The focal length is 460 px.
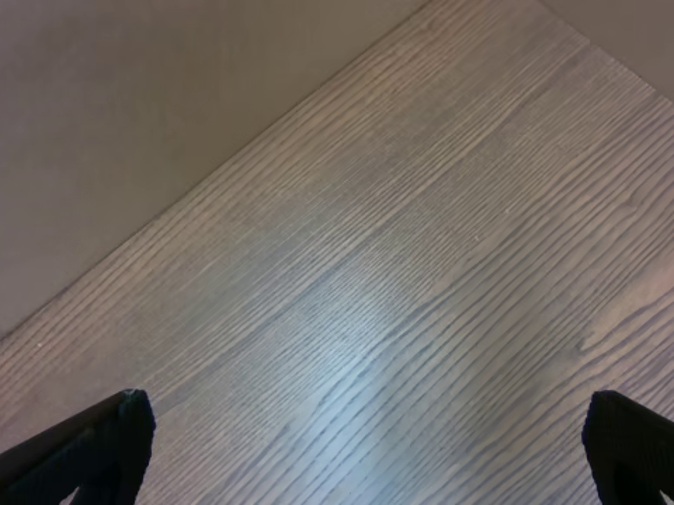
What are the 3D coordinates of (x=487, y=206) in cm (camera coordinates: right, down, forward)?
(15.1, -4.5, 44.6)

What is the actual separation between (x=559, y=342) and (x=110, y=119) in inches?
16.74

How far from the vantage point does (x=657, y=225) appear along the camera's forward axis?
41.7 cm

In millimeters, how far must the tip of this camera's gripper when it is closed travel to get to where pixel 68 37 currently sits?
320

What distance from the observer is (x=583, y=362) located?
0.394 metres

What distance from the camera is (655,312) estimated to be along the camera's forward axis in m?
0.396

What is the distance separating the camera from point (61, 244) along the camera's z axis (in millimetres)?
435

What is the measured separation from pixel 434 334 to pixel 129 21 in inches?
13.62

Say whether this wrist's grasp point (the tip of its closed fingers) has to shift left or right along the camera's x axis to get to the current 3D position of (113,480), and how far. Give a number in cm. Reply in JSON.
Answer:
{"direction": "left", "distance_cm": 4.6}

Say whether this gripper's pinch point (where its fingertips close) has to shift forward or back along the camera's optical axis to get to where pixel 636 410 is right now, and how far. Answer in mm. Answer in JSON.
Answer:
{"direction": "back", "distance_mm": 17}

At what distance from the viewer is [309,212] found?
0.472 m

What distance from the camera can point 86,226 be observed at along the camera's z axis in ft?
1.440

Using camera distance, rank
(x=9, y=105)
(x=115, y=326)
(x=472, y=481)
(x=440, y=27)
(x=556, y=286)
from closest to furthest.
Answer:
1. (x=9, y=105)
2. (x=472, y=481)
3. (x=556, y=286)
4. (x=115, y=326)
5. (x=440, y=27)

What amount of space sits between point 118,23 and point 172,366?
0.980 feet

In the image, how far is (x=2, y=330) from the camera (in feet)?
1.550

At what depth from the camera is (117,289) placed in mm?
479

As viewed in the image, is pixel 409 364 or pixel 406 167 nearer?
pixel 409 364

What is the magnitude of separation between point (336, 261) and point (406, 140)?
0.149m

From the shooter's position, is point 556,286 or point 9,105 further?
point 556,286

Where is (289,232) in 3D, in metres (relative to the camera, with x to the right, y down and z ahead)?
(-0.047, -0.021, 0.469)

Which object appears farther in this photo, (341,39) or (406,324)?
(341,39)

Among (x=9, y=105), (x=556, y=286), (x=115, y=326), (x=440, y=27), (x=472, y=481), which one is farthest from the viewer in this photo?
(x=440, y=27)

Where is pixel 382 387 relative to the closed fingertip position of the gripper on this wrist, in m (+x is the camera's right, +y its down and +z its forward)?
(0.037, 0.089, 0.319)

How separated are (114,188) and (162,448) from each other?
0.243m

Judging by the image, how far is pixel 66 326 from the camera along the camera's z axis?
47.6 cm

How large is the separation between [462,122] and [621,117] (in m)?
0.162

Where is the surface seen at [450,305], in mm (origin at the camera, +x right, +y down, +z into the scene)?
(107, 50, 425)
